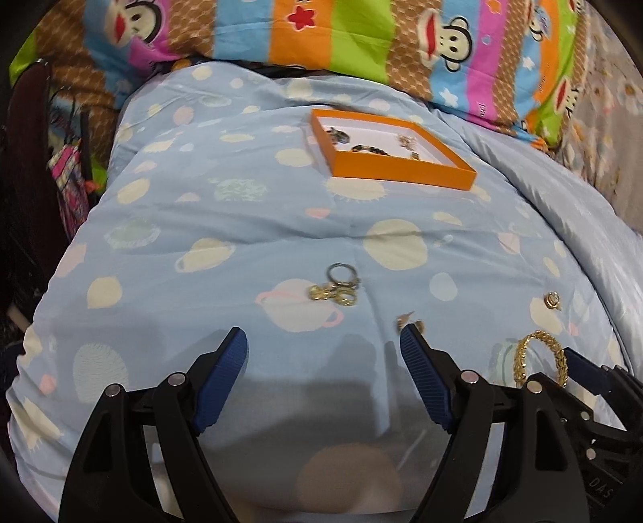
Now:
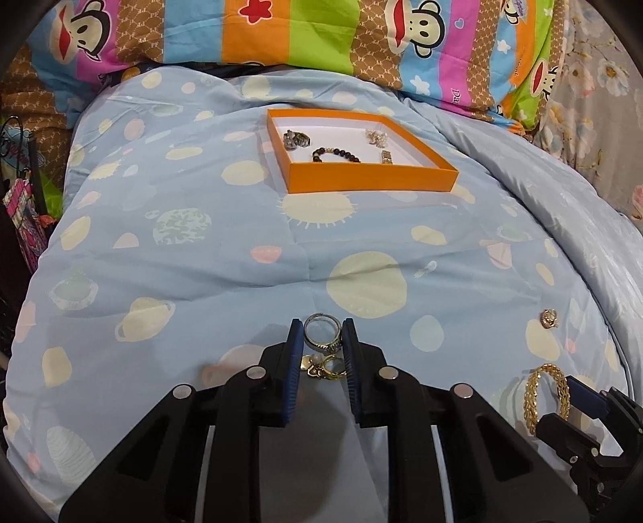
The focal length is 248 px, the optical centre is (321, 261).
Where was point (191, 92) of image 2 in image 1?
[238, 87]
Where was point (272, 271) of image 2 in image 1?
[320, 227]
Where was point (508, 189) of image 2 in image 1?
[523, 195]
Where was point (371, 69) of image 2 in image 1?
[404, 80]
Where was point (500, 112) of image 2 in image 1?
[525, 127]
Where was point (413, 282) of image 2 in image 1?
[433, 249]
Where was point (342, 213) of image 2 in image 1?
[377, 194]
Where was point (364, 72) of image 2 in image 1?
[398, 82]
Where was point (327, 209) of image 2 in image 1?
[364, 190]
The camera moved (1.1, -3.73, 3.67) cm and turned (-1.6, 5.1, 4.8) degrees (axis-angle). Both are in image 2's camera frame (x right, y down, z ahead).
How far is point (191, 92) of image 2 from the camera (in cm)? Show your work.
Match in image 1: (238, 87)
Lens distortion: too large to triangulate
Estimated depth ≈ 35.4 cm
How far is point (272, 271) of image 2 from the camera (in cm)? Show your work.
Match in image 1: (320, 227)
Lens distortion: small
Without the rotation = (320, 227) rotated by (1.6, -5.1, -4.8) degrees = (295, 221)
Parallax in y = 221 - 271 = -50 px
Pixels from centre = 221 - 261 = -40 px
Depth = (focal length × move down - pixels from centre × move ahead) / parallax = (248 × (-3.73) - (-40) × 3.67) / (-50) = (-925.04 - (-146.8)) / (-50) = -778.24 / (-50) = 15.6 cm
